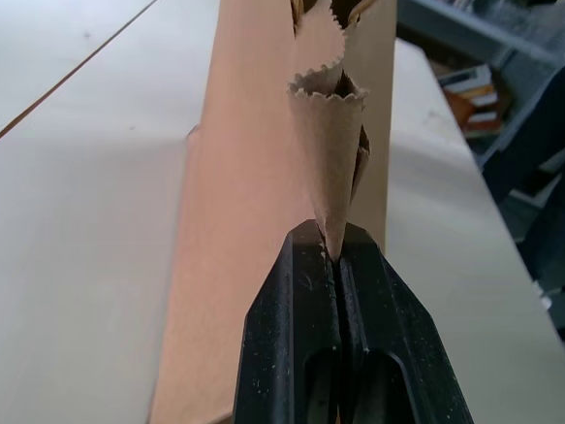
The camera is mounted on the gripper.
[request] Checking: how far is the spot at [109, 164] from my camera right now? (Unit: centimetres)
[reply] 22 centimetres from the camera.
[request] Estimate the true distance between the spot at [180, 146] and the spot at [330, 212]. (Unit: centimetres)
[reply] ~20 centimetres
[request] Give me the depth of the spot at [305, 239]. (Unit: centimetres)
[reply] Approximately 7 centimetres.
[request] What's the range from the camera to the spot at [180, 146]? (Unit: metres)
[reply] About 0.25 metres.
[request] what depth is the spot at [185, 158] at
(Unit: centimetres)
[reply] I'd say 25 centimetres.
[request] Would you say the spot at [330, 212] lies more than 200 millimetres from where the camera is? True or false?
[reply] False.
